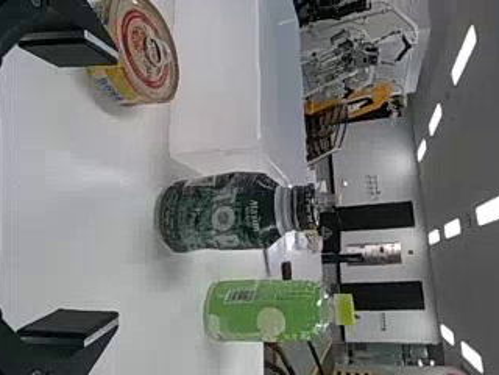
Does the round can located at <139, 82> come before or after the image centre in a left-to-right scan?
Before.
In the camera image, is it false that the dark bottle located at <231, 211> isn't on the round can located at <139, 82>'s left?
No.
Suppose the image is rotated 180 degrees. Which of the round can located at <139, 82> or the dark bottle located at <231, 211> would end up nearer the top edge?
The dark bottle.
